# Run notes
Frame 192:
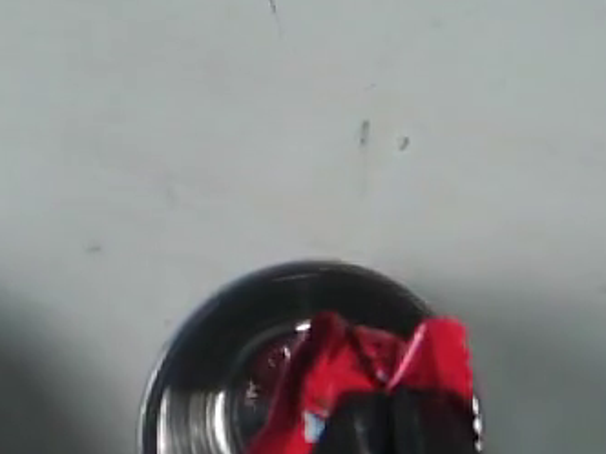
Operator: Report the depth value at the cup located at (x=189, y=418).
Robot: In this image, the depth of the cup located at (x=189, y=418) is roughly 17.7 cm.
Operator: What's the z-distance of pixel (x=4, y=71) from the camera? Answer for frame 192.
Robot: Judging by eye, pixel (x=4, y=71) is 26.2 cm from the camera.
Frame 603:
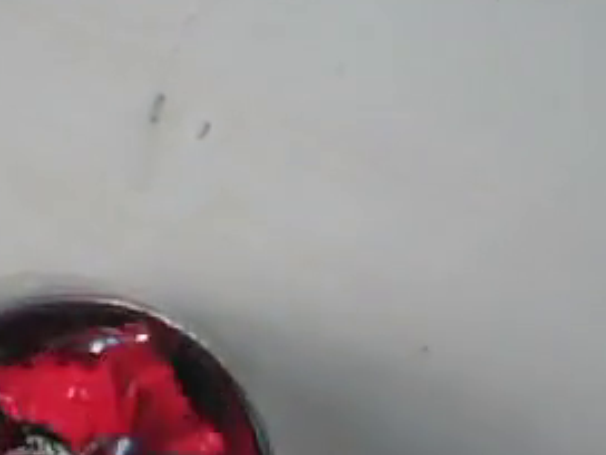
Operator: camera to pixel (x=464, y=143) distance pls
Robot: Judging by eye, pixel (x=464, y=143) is 27.3 cm from the camera.
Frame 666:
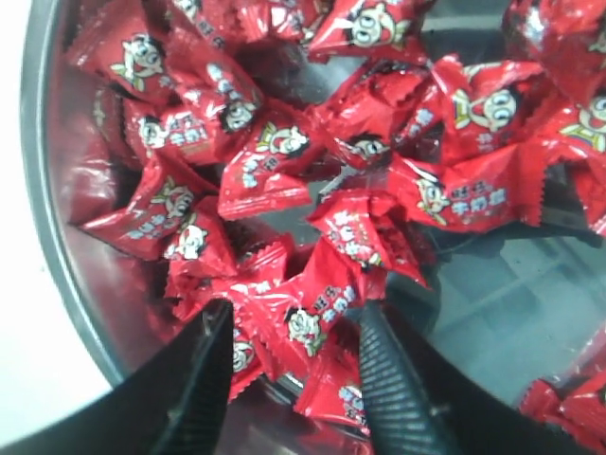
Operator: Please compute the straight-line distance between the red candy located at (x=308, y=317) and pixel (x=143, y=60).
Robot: In the real scene, the red candy located at (x=308, y=317) and pixel (x=143, y=60) are separated by 8.8 cm, point to point.
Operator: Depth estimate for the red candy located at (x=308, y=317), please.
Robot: In this image, the depth of the red candy located at (x=308, y=317) is roughly 14.1 cm.
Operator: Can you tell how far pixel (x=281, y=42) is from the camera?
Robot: Judging by eye, pixel (x=281, y=42) is 13.5 cm from the camera.
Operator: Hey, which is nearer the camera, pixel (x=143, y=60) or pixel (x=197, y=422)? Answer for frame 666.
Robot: Between pixel (x=143, y=60) and pixel (x=197, y=422), the one that comes first in depth is pixel (x=197, y=422).
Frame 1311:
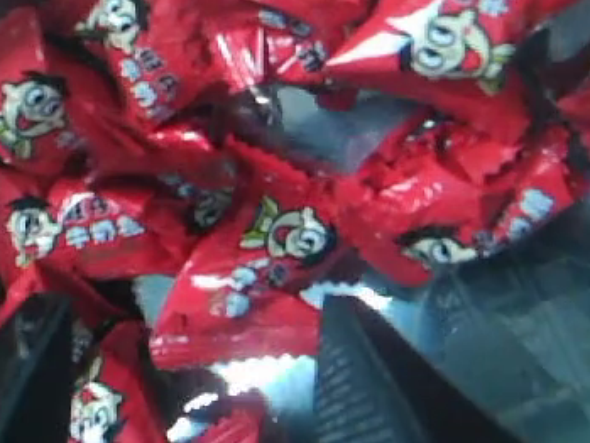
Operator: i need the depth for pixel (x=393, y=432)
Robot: The camera sees pixel (x=393, y=432) at a depth of 8.8 cm.
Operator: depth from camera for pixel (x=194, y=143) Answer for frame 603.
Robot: The estimated depth of pixel (x=194, y=143) from the camera is 25.2 cm.
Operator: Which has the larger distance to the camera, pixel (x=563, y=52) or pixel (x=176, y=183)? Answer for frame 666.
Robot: Comparing pixel (x=176, y=183) and pixel (x=563, y=52), the more distant object is pixel (x=176, y=183).
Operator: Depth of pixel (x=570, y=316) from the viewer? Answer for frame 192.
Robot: From the lens, pixel (x=570, y=316) is about 25.4 cm away.
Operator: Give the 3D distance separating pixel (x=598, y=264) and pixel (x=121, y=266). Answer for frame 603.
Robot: The direct distance between pixel (x=598, y=264) and pixel (x=121, y=266) works out to 11.7 cm.
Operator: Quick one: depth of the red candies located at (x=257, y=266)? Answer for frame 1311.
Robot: The z-distance from the camera to the red candies located at (x=257, y=266) is 13.6 cm.
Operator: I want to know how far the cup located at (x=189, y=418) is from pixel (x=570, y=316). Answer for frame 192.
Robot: Taking depth into account, the cup located at (x=189, y=418) and pixel (x=570, y=316) are 12.6 cm apart.
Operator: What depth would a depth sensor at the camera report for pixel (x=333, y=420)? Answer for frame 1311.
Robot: Pixel (x=333, y=420) appears at a camera distance of 11.1 cm.
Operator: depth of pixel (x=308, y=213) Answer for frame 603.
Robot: The image puts pixel (x=308, y=213) at a depth of 26.0 cm.
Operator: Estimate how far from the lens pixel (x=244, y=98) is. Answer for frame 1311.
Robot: The distance from the camera to pixel (x=244, y=98) is 14.4 cm.
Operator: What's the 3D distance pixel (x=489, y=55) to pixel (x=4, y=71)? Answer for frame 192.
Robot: The estimated distance from pixel (x=4, y=71) to pixel (x=489, y=55) is 13.8 cm.
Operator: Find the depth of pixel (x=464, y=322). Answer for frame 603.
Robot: Pixel (x=464, y=322) is at a depth of 27.1 cm.
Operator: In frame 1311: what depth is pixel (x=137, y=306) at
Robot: Pixel (x=137, y=306) appears at a camera distance of 16.3 cm.
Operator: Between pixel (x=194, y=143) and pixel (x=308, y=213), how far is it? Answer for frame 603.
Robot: The distance from pixel (x=308, y=213) to pixel (x=194, y=143) is 3.1 cm.
